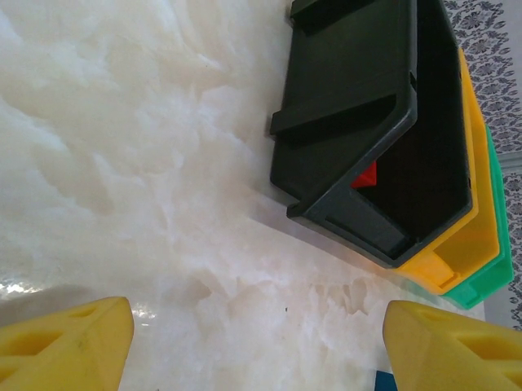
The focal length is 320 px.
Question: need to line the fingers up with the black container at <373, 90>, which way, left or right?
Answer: Right

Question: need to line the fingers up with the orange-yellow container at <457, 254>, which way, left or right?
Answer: Right

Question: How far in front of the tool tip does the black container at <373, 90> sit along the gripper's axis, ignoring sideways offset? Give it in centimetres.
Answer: 7.9 cm

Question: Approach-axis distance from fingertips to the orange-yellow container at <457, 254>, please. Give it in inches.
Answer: 7.0 in

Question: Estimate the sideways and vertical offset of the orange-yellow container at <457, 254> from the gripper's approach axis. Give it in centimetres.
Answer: 18.9 cm right, 10.7 cm down

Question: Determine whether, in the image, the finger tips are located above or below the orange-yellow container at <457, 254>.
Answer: Below

